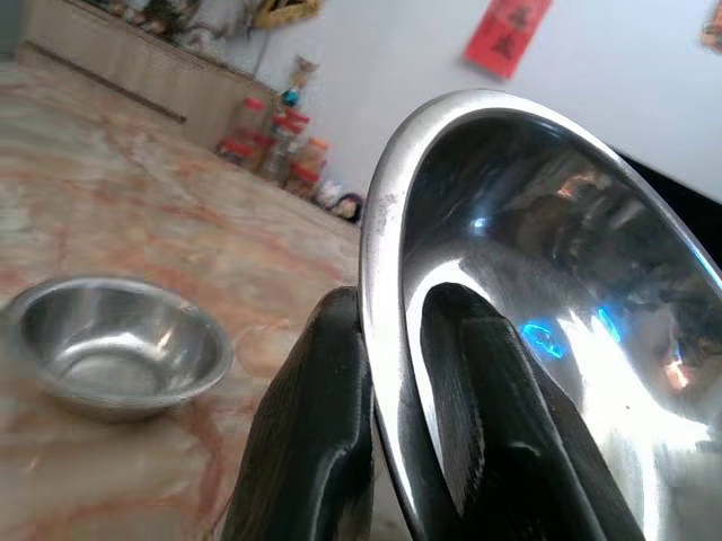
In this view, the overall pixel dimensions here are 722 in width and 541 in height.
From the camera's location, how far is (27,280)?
0.322 meters

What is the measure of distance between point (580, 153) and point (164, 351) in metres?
0.257

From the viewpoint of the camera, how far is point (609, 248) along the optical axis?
178 mm

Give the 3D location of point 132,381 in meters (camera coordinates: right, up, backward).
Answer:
(-0.138, -0.066, -0.271)

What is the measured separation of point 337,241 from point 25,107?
0.529 m

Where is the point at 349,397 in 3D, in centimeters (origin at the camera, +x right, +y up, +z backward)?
(-0.2, -1.7, -6.0)

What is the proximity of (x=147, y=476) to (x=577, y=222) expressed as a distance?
0.761ft

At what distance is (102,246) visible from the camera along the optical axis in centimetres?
41.9

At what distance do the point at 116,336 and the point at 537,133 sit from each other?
26.4 centimetres

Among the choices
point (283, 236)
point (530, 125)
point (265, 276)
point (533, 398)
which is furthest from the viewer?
point (283, 236)

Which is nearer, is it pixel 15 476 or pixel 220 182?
pixel 15 476

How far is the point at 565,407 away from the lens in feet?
0.210

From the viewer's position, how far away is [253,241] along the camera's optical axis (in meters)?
0.615

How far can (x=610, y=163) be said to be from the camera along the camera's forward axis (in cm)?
16.1

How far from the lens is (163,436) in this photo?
253 mm

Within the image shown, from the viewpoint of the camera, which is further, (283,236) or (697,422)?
(283,236)

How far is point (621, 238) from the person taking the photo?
0.176 metres

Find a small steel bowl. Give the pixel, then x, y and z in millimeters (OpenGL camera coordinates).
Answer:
(113, 352), at (-154, -50, -277)
